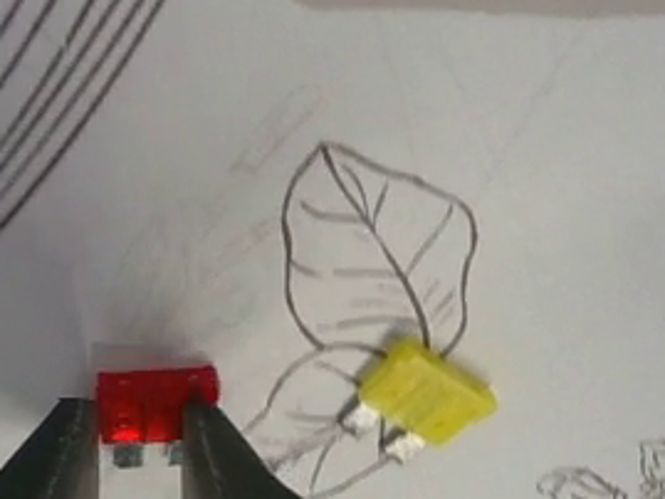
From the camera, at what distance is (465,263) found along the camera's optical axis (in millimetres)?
149

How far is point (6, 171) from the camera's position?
0.128m

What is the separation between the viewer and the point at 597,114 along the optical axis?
142 mm

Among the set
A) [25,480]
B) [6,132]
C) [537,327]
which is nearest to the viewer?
[25,480]

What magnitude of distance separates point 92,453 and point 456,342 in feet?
0.201

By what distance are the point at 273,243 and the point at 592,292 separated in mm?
50

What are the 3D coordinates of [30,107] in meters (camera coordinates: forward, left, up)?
(0.125, 0.040, 0.019)

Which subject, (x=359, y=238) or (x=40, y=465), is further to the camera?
(x=359, y=238)

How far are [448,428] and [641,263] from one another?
3.8 centimetres

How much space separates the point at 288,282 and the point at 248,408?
0.077ft

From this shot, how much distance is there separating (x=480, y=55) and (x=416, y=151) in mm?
15

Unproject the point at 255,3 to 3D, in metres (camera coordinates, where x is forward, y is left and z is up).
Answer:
(0.125, 0.010, 0.031)

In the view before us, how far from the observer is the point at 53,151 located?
12.8 cm

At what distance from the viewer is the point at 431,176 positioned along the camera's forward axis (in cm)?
14.1

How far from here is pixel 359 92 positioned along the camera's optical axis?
0.437ft

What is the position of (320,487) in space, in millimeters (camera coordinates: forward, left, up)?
(164, 2, -40)

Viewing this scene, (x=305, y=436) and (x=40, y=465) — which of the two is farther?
(x=305, y=436)

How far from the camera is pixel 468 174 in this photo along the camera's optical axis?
0.142m

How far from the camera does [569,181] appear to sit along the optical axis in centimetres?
14.6

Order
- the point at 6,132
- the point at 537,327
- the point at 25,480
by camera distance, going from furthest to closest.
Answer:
the point at 537,327 > the point at 6,132 > the point at 25,480

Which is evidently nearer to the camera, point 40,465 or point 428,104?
point 40,465

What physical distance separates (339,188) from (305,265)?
1.3 centimetres

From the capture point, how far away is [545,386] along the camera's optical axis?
0.533ft
